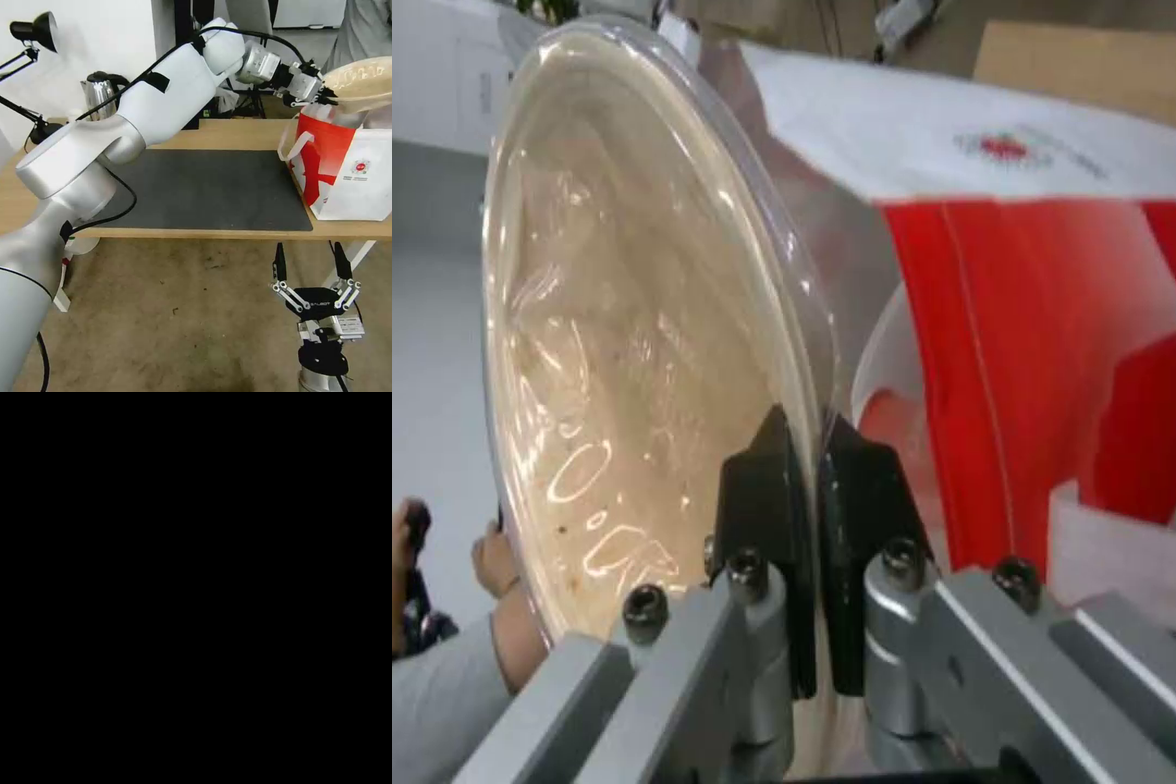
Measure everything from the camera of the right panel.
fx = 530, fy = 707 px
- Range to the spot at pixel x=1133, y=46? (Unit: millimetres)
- 386 millimetres
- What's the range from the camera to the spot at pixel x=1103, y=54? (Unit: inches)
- 15.9 inches
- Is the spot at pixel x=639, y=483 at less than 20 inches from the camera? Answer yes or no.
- yes
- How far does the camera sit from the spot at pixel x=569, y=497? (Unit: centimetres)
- 22.2 centimetres
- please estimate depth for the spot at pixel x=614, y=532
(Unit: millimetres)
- 218 millimetres
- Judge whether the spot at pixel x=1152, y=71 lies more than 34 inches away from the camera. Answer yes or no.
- no
